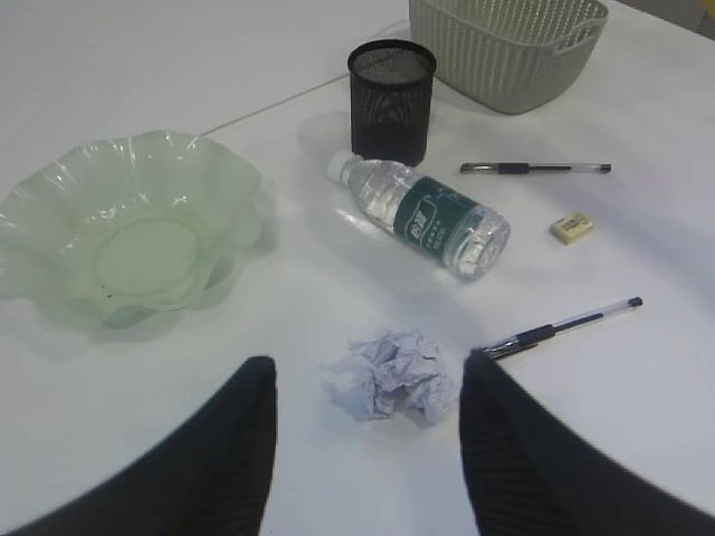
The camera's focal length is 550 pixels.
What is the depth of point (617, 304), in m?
0.450
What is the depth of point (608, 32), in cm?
75.3
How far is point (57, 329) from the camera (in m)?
0.439
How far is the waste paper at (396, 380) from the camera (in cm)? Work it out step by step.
Real size ≈ 5.6 cm
Endpoints: (364, 389), (444, 369)
Apparent size = √((444 - 364)² + (389 - 369)²) = 82 px
Distance = focal length × real size / apparent size = 550 × 5.6 / 82 = 37.6 cm
